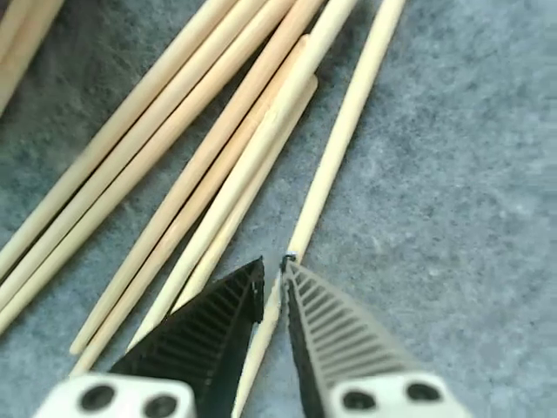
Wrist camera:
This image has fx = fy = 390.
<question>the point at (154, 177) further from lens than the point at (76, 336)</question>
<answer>nope</answer>
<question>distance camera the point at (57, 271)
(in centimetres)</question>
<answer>From the viewpoint of this photo, the point at (57, 271) is 14.2 centimeters away.</answer>
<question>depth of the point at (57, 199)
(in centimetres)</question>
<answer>The scene depth at the point at (57, 199) is 12.8 centimeters.</answer>
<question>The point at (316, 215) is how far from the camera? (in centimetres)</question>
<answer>The point at (316, 215) appears at a camera distance of 12.2 centimeters.</answer>
